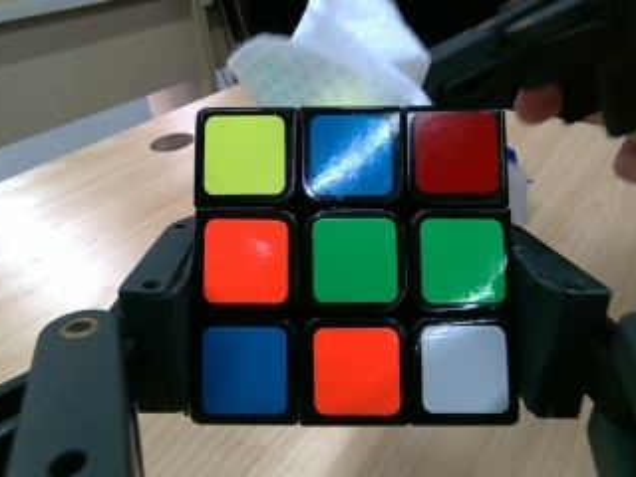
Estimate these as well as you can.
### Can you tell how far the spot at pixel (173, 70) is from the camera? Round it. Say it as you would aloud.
One hundred seventy-three centimetres

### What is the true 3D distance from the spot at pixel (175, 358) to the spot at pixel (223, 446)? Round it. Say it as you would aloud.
Fourteen centimetres

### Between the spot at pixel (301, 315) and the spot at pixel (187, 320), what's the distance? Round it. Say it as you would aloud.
Two centimetres

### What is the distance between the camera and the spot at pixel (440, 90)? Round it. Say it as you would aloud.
Sixteen centimetres

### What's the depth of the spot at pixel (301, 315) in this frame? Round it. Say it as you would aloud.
Eight centimetres

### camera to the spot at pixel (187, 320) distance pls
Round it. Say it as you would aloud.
Eight centimetres

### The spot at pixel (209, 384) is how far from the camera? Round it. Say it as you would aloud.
Eight centimetres

